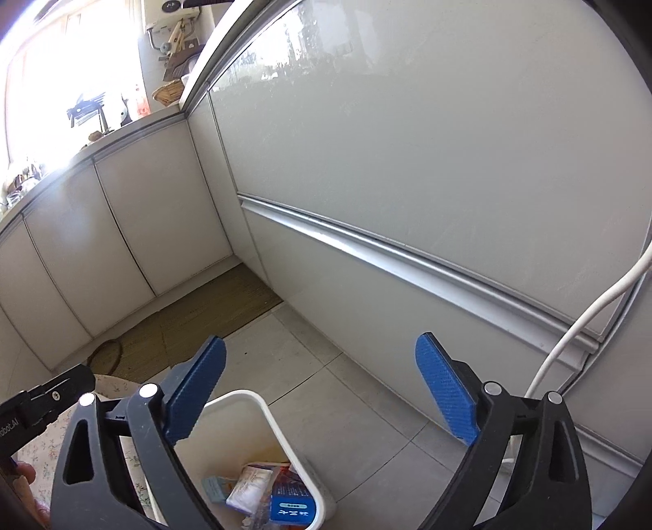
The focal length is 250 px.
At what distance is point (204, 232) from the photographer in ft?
3.115

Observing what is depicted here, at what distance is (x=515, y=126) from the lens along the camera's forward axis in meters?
0.103

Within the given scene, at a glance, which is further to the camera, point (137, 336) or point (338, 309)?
point (137, 336)

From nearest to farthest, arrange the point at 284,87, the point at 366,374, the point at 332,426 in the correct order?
the point at 284,87
the point at 332,426
the point at 366,374

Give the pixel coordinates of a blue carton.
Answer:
[291, 505]

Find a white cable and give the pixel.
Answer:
[578,325]

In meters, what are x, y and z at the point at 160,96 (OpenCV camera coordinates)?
(-0.650, -0.697, 0.673)

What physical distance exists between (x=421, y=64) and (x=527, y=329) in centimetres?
22.8

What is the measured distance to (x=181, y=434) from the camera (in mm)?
61

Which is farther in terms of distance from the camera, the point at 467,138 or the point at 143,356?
the point at 143,356

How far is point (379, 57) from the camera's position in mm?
148

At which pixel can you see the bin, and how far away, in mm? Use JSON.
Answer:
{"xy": [281, 440], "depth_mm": 242}

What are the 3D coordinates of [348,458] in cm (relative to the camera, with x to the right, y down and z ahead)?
(5.6, 38.8, 40.8)

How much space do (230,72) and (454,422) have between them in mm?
537

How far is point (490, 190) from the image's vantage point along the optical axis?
0.143m

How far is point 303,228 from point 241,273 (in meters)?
0.737

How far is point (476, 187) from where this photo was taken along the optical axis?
15.2cm

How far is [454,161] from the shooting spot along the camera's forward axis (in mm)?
156

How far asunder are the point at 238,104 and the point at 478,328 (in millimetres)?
503

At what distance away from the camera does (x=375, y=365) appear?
1.470 feet
